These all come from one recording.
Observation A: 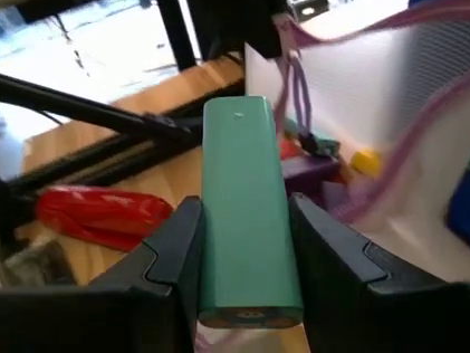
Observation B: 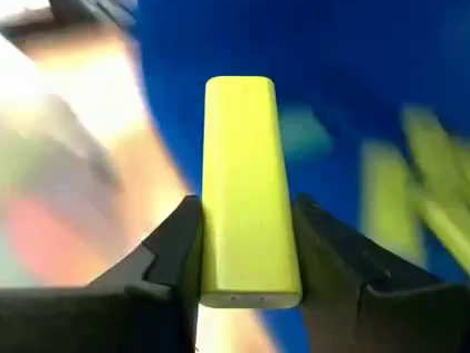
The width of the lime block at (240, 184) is 0.023 metres.
